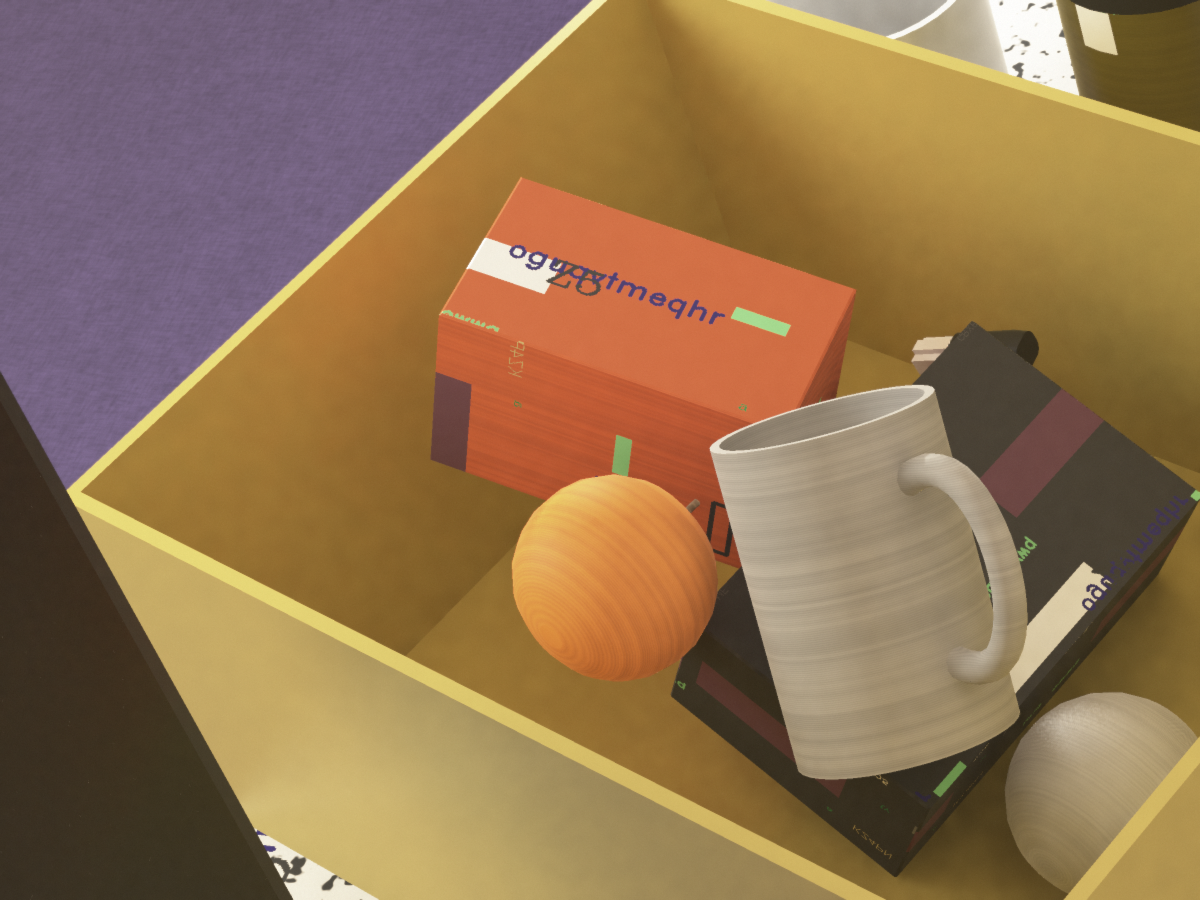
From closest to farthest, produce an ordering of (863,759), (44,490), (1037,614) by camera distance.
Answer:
(44,490), (863,759), (1037,614)

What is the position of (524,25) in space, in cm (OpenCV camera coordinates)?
(-6.5, -36.5, 300.1)

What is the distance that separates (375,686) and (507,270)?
6.33 inches

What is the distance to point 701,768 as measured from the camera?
121.5 cm

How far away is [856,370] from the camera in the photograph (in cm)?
133.7

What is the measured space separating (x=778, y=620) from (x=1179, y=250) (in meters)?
0.213

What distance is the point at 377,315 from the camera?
4.032ft

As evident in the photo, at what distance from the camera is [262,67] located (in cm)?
306.9

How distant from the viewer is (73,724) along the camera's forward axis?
37.37 inches

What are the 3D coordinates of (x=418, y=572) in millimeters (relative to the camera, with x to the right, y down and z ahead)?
(-67, 45, 1287)

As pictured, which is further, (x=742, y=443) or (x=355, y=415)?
(x=355, y=415)

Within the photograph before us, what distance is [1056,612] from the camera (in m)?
1.138

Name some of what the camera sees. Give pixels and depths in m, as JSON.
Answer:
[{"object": "mug", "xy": [875, 581], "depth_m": 1.036}, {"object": "ball", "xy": [1088, 778], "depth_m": 1.081}]

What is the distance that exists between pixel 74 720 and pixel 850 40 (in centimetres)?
40.7

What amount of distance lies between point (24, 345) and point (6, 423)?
1970 millimetres

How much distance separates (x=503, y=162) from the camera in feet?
4.106

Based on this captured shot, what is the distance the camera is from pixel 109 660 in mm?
981

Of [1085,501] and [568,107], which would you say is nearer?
[1085,501]
